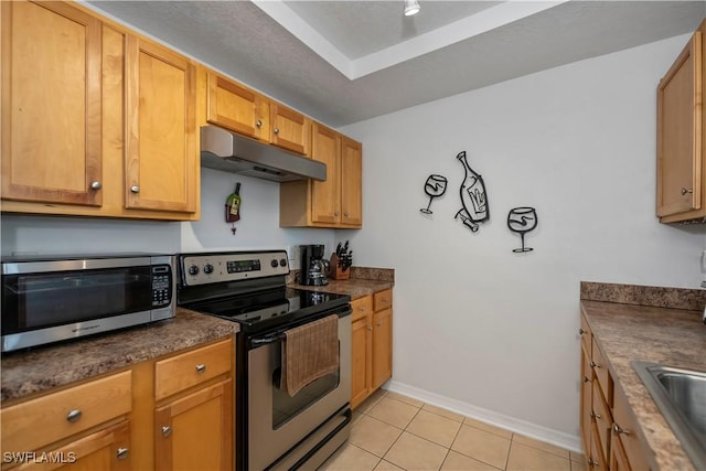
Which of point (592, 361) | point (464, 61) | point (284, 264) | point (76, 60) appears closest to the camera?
point (76, 60)

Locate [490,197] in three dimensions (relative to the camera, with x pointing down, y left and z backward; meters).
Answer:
(-0.27, -0.97, -2.17)

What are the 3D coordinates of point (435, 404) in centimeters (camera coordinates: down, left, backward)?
(131, -64, -238)

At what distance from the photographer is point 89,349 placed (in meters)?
1.02

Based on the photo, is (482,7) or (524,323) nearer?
(482,7)

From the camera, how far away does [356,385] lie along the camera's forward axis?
2.16 meters

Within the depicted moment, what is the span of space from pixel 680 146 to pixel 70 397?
99.2 inches

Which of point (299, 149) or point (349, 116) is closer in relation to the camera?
point (299, 149)

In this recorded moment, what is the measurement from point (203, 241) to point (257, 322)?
854 millimetres

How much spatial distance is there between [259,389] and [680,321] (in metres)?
1.97

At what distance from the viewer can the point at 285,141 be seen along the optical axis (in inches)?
78.8

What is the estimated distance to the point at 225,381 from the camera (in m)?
1.30

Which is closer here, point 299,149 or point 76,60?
point 76,60

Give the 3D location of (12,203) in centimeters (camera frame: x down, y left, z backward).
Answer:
(-11, 114, -102)

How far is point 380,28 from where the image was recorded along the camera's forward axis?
1771mm

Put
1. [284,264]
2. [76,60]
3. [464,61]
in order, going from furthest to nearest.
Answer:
[284,264], [464,61], [76,60]

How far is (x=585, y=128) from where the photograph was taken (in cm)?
187

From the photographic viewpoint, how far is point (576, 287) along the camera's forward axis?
1903 mm

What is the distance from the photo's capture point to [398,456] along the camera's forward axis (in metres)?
1.84

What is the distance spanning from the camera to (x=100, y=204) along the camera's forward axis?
122cm

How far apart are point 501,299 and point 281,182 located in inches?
72.6

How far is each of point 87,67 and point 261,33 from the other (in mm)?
818

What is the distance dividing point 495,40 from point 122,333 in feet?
7.44
